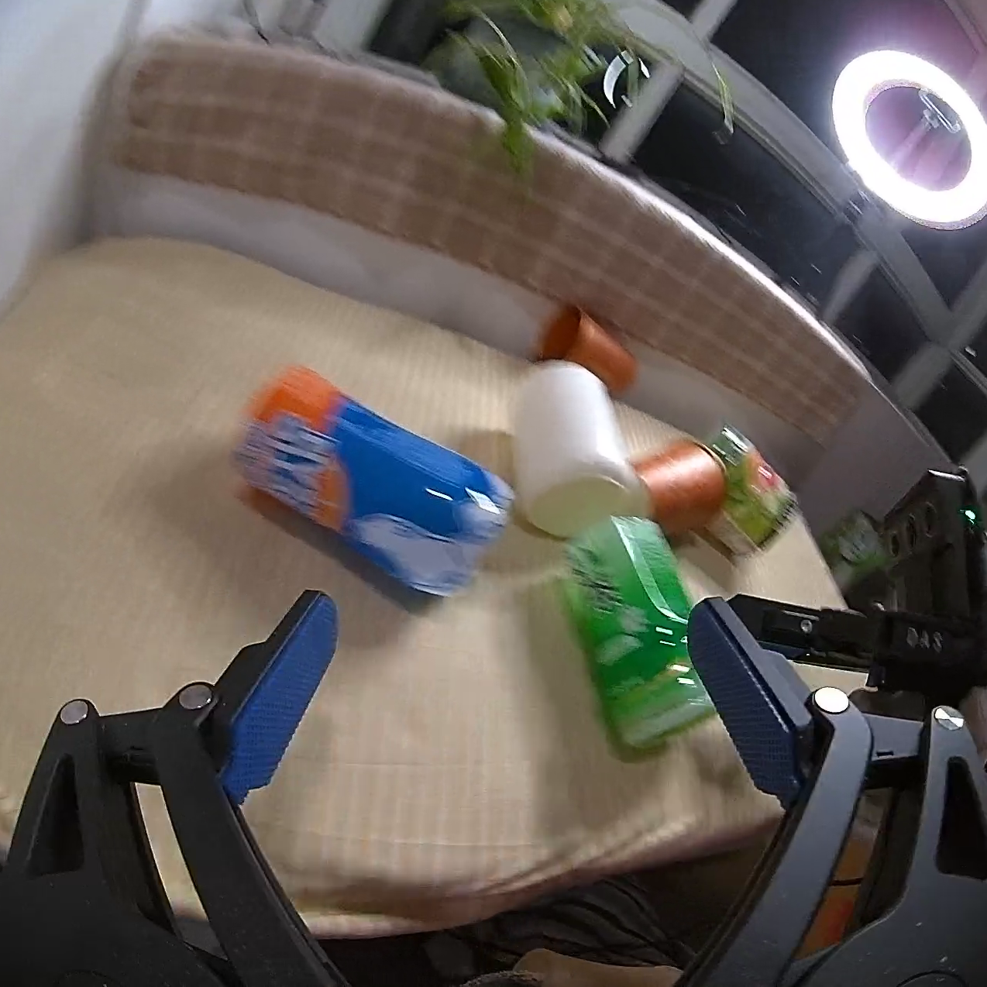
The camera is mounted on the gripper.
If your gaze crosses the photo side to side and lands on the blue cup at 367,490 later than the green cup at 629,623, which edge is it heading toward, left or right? left
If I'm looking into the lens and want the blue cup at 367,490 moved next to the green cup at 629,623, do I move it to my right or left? left
